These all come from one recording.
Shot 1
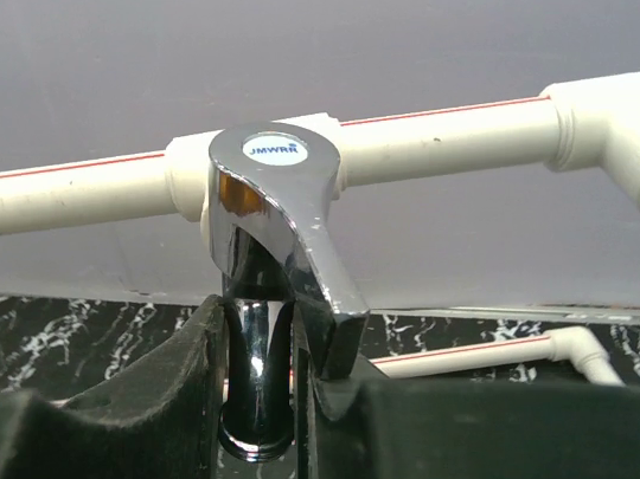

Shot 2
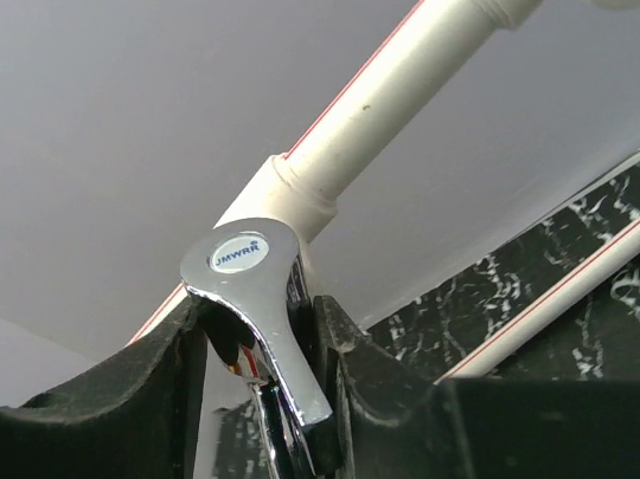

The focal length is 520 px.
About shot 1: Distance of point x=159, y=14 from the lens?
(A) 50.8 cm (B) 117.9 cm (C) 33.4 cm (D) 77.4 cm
A
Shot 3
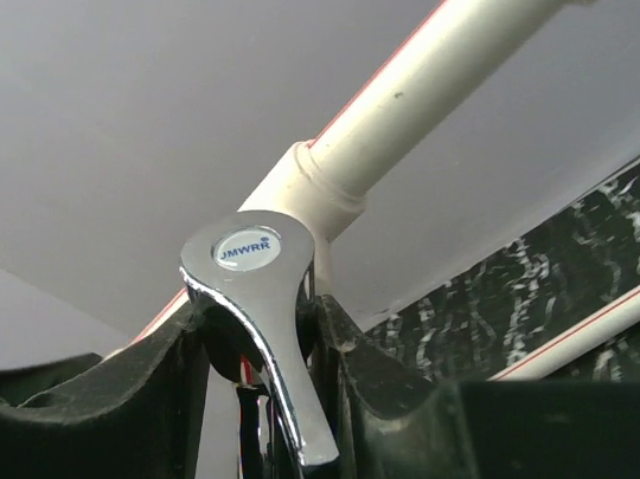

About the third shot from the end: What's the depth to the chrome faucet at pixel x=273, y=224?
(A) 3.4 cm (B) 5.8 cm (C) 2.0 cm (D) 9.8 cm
D
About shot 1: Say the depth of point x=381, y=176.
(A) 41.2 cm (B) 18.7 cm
B
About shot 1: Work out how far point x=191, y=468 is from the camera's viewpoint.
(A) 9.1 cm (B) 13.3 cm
A
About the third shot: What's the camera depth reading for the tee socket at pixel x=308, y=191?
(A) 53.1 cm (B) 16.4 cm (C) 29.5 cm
B
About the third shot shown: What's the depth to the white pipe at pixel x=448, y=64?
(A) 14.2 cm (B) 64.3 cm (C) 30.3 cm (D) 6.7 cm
A
